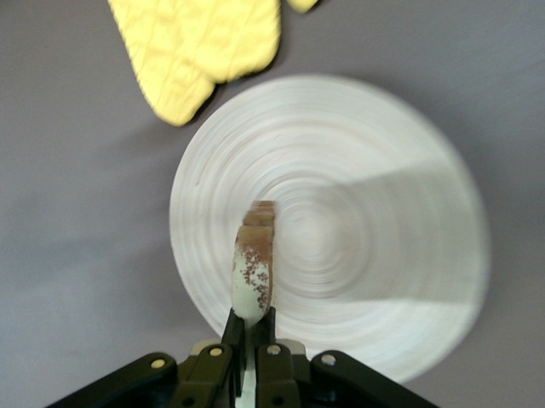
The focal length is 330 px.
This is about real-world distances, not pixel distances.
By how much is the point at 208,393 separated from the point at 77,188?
482 mm

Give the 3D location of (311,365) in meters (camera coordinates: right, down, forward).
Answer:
(0.013, 0.055, 0.112)

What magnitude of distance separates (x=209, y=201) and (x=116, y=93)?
0.20 m

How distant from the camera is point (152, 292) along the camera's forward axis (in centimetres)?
45.7

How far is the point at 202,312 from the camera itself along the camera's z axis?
0.37 m

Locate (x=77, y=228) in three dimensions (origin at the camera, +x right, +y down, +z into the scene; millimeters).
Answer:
(-301, 35, 498)

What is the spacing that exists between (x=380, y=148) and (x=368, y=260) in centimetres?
10.6

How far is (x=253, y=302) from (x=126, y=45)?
1.249ft

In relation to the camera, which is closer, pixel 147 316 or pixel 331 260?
pixel 331 260

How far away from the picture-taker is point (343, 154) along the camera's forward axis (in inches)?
11.37

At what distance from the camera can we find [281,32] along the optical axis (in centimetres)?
31.2

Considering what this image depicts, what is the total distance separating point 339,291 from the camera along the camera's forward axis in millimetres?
329

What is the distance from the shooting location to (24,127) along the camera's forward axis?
503 mm

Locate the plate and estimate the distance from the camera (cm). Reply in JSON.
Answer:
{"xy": [383, 256], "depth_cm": 30.0}

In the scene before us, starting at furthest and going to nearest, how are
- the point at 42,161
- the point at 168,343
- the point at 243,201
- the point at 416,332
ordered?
the point at 42,161 → the point at 168,343 → the point at 243,201 → the point at 416,332

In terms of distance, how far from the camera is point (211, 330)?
42.1cm

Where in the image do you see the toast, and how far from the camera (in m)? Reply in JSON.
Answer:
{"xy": [254, 272], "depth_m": 0.139}

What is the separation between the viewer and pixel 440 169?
25.2 centimetres

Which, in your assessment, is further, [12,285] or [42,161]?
[12,285]
